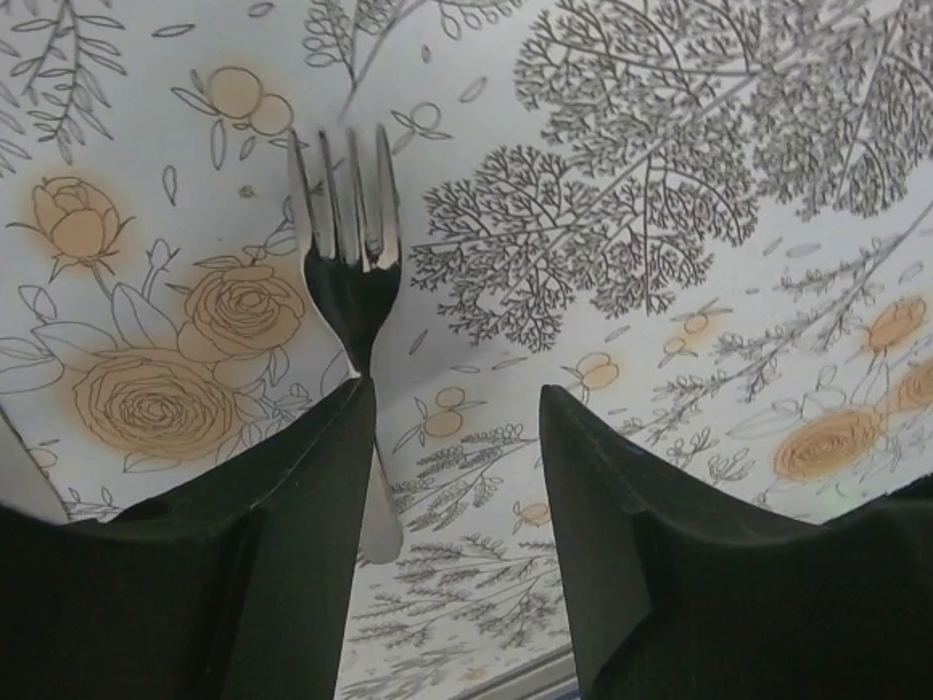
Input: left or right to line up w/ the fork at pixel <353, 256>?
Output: left
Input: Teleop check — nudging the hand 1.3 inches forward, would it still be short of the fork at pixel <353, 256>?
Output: no
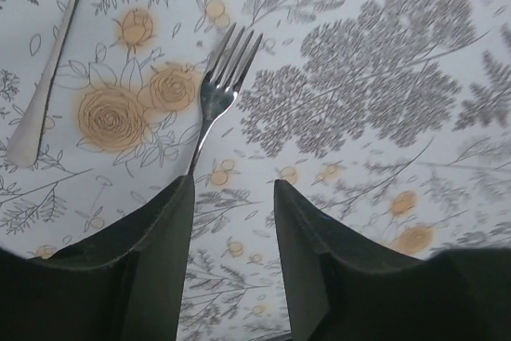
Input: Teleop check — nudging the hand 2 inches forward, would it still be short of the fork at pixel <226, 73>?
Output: yes
